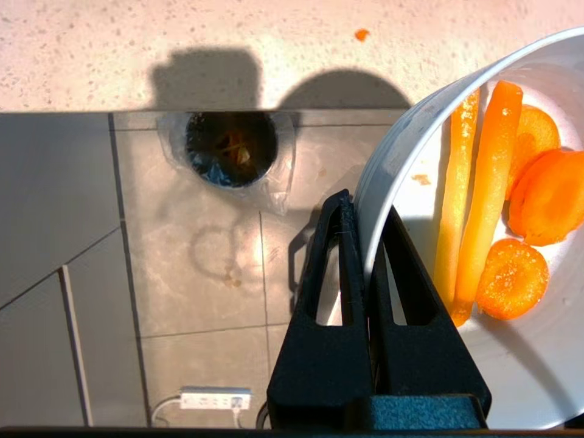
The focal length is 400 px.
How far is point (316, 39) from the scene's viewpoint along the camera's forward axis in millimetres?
306

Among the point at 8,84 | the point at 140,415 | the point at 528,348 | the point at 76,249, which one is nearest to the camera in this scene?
the point at 528,348

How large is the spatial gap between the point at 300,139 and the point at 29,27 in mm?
874

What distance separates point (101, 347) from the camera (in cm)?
85.4

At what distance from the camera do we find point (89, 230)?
825mm

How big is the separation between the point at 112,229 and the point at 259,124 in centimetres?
42.5

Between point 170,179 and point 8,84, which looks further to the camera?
point 170,179

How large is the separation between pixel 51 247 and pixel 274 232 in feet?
1.994

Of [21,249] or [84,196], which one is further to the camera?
[84,196]

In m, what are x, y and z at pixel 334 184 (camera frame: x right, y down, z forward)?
(0.126, -0.102, 1.162)

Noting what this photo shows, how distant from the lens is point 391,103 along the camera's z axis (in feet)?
1.054

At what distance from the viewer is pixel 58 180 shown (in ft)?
2.308

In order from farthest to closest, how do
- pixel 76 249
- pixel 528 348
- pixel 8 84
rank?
pixel 76 249 > pixel 8 84 > pixel 528 348

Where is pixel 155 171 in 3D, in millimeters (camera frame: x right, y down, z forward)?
(-366, -127, 1102)

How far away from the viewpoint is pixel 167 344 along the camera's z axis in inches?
47.44

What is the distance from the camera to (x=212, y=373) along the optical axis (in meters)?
1.242

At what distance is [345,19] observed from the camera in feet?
1.004

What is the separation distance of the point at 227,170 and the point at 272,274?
0.426 metres

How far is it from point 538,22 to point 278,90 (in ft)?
0.769

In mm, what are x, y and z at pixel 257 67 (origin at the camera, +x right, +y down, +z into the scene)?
(-26, -115, 304)

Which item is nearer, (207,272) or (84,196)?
(84,196)

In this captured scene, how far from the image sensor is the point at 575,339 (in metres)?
0.155

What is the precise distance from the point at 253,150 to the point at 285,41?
0.623 m
